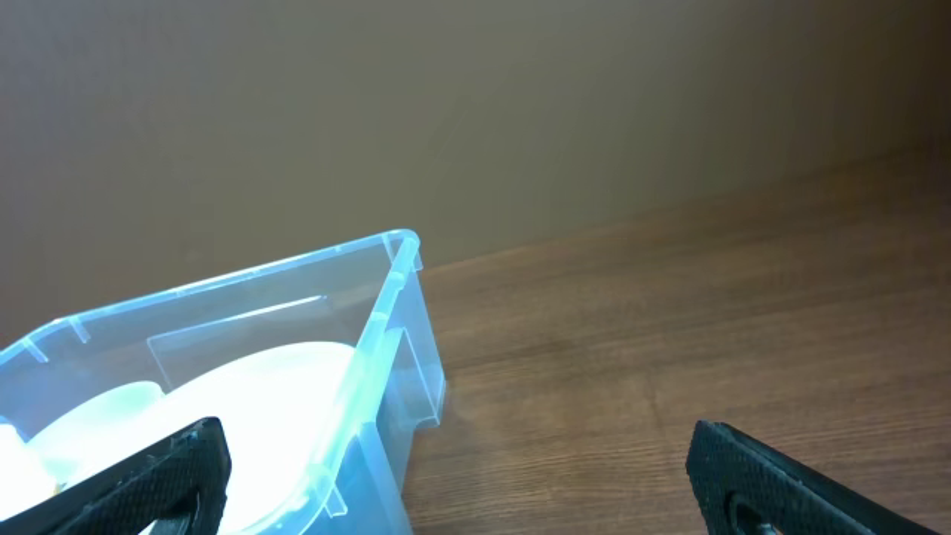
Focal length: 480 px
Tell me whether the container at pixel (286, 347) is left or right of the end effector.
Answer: Left.
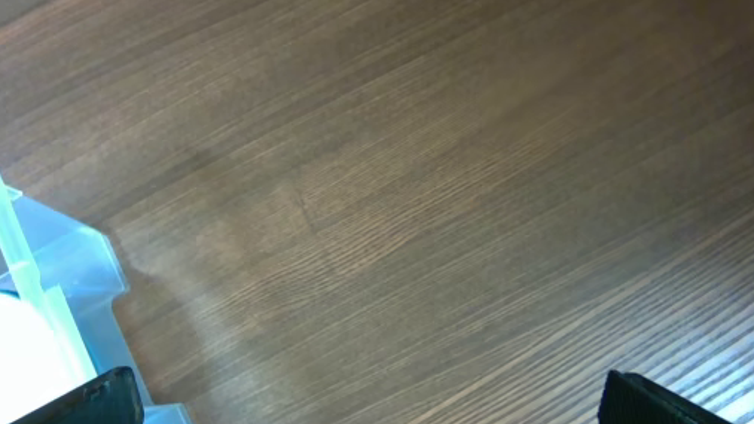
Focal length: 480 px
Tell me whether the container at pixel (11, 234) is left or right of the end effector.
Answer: Left.
